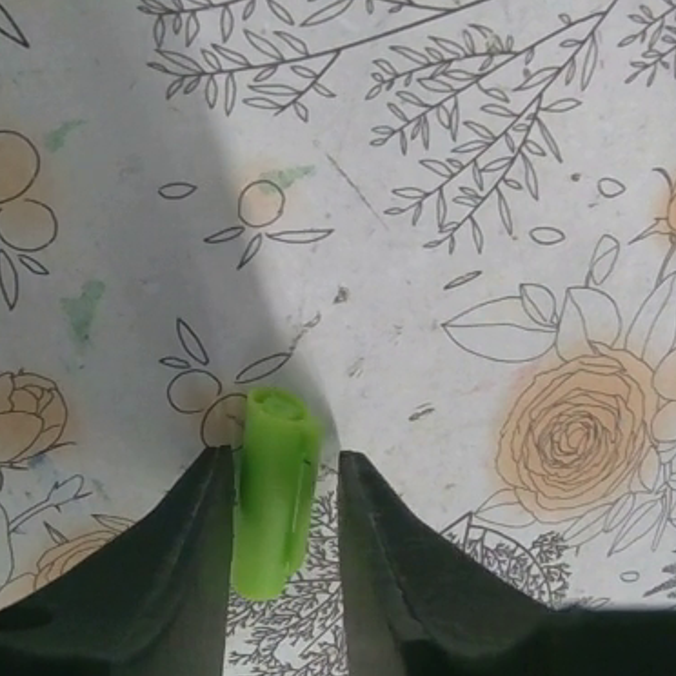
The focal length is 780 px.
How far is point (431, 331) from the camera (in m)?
0.153
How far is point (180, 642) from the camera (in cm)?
7.9
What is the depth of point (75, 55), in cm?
11.9
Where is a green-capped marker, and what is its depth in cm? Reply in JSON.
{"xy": [282, 431], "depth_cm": 14.3}
